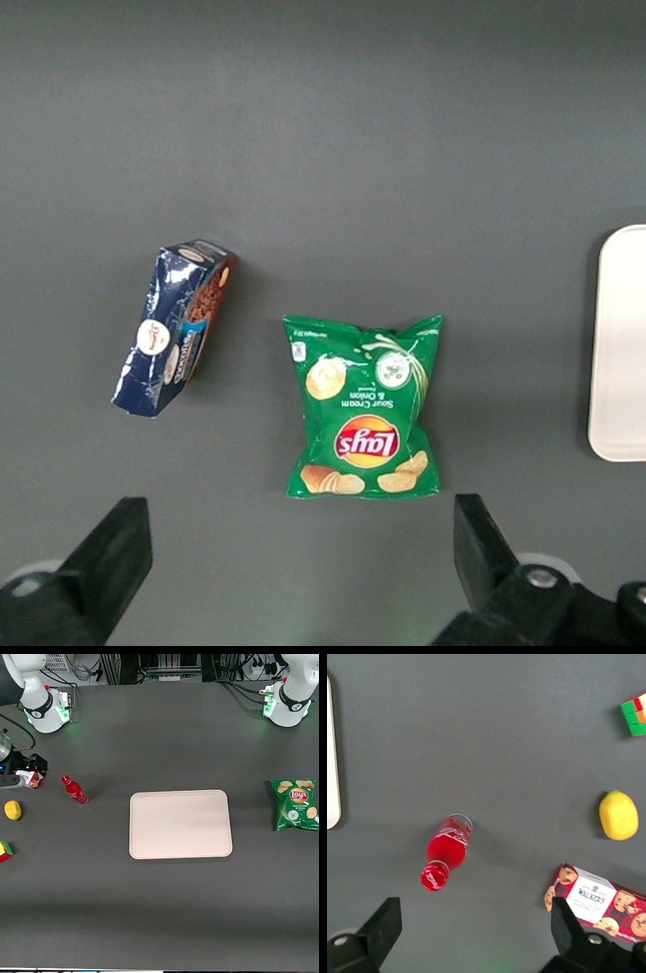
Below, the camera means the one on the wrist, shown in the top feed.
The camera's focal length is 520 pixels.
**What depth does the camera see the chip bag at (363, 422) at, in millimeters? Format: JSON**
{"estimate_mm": 519}

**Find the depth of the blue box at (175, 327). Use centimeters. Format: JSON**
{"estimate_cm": 45.8}

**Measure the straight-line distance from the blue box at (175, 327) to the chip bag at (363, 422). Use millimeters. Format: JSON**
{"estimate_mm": 204}

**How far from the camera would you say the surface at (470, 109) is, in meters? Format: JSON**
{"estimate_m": 0.514}

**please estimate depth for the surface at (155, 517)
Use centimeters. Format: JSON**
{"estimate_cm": 62.2}

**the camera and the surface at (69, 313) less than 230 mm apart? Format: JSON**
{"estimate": false}

